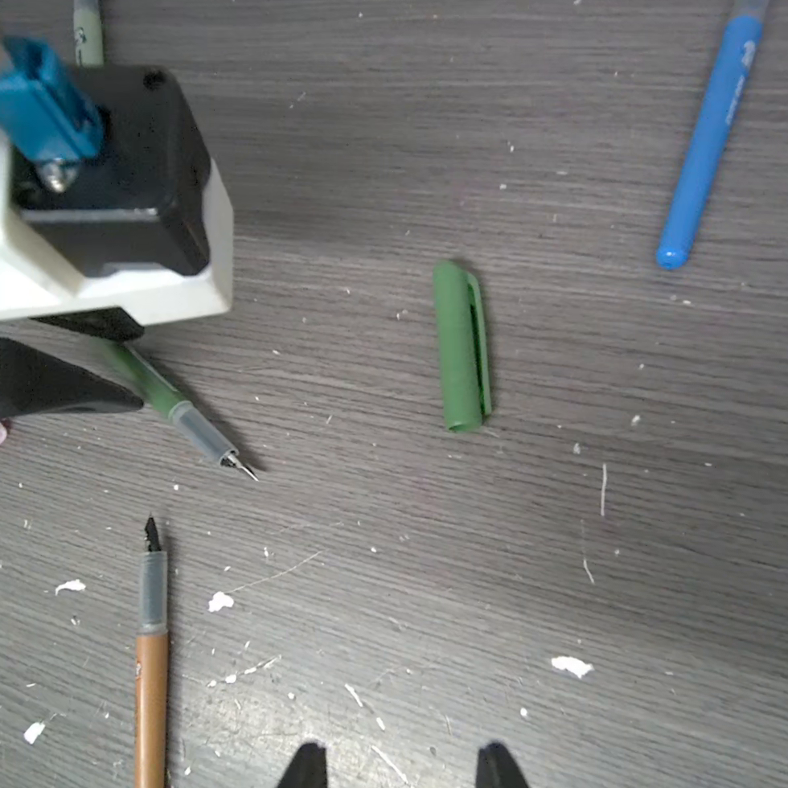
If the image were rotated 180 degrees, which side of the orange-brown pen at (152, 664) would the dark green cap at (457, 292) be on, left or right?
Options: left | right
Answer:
left
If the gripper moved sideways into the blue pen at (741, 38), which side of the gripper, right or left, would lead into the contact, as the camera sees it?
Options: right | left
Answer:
right
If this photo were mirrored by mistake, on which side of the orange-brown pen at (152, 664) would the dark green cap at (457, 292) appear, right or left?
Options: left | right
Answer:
left
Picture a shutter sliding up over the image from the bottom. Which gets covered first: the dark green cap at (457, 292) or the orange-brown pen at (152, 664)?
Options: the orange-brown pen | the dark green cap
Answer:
the orange-brown pen
